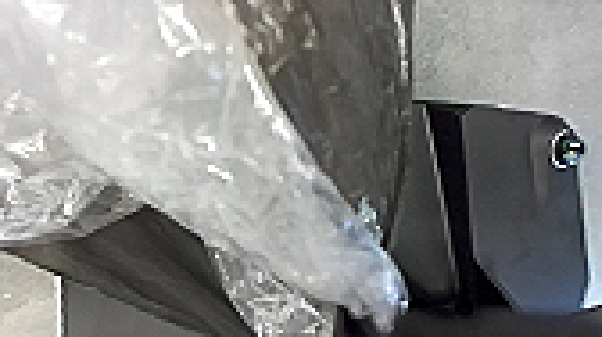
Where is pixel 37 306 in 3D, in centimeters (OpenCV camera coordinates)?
(-41.2, 21.6, 50.7)

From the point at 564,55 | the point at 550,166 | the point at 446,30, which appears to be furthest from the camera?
the point at 564,55

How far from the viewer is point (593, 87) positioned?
0.99 m

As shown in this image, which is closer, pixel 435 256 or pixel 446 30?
pixel 435 256

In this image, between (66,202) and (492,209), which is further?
(492,209)

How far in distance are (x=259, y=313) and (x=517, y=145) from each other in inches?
17.80

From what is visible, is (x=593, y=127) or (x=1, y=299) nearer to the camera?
(x=1, y=299)

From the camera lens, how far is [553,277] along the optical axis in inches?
18.11

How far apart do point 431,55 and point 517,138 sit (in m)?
0.37

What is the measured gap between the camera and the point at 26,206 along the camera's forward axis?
6.02 inches

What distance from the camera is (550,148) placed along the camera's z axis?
46.1 cm

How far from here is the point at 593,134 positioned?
1009 millimetres

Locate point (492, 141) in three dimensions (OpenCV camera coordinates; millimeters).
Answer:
(256, -36, 433)

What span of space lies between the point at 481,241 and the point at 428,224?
0.226 ft

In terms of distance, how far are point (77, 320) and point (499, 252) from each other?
46.4 centimetres

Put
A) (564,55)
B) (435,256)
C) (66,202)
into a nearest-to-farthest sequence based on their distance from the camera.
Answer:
1. (66,202)
2. (435,256)
3. (564,55)

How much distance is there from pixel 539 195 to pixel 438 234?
0.550ft

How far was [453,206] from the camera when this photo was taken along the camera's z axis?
42.4 cm

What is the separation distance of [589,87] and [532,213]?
2.732 feet

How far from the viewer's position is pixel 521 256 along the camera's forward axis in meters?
0.44

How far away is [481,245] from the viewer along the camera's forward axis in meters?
0.41

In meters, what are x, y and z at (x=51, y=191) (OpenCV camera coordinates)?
(-0.116, 0.011, 0.152)

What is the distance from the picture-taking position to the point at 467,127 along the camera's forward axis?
16.43 inches
